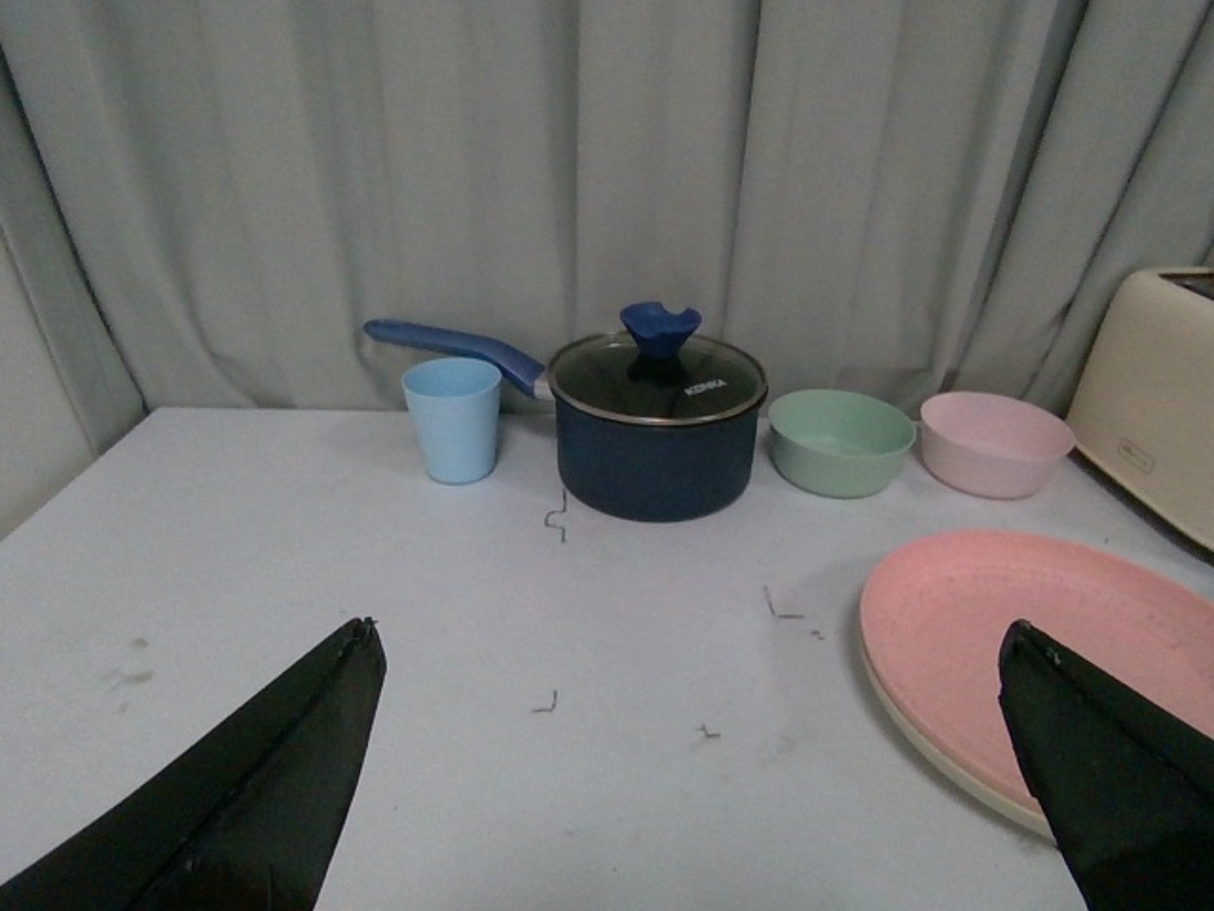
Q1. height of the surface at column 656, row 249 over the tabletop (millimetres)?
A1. 169 mm

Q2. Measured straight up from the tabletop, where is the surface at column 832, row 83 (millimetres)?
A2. 291 mm

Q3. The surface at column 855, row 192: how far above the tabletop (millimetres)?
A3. 216 mm

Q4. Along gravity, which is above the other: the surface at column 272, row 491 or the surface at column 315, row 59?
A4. the surface at column 315, row 59

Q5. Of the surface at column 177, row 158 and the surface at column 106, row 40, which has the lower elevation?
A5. the surface at column 177, row 158

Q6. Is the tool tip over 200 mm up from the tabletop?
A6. yes

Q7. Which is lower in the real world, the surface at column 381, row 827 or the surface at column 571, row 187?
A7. the surface at column 381, row 827

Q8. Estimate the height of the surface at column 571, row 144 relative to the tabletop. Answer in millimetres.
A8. 246 mm

